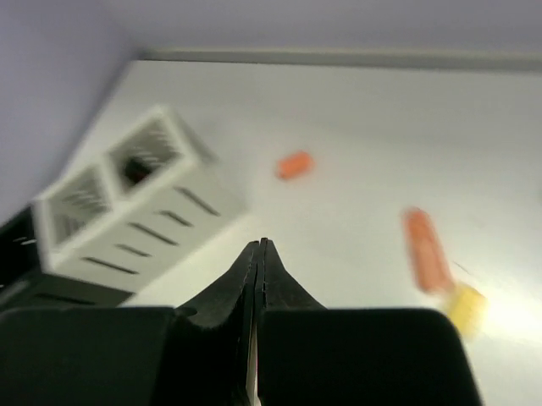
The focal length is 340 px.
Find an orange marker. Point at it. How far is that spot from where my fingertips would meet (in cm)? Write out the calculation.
Where the fingertips would meet: pixel (260, 248), depth ≈ 14.9 cm
Orange marker: pixel (300, 162), depth ≈ 40.7 cm
Ahead = object depth − fingertip depth = 40.7 − 14.9 = 25.8 cm
Right of the fingertips ≈ 3.9 cm
Down from the fingertips ≈ -7.1 cm
Straight-line distance = √(ahead² + right² + down²) = √(25.8² + 3.9² + (-7.1)²) = 27.0 cm
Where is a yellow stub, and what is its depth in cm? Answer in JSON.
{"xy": [467, 304], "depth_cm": 28.9}
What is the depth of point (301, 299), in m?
0.083
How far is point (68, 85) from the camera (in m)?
0.586
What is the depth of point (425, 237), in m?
0.329
